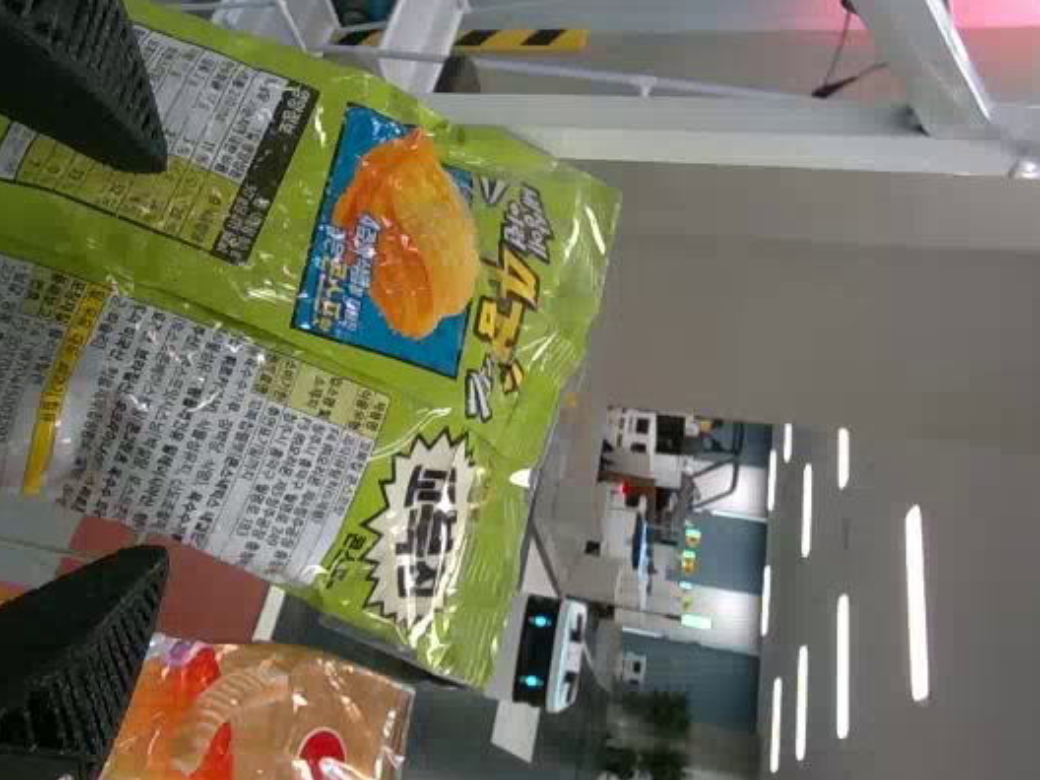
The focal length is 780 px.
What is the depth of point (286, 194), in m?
0.20
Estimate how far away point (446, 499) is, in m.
0.21
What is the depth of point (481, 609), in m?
0.23
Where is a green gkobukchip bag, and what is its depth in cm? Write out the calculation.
Pixel: (288, 351)
Edges: (112, 519), (291, 52)
Size in the image = √((291 - 112)² + (519 - 52)²) = 500 px
Real size ≈ 13.3 cm
Distance from the camera = focal length × real size / size in the image = 780 × 13.3 / 500 = 20.7 cm
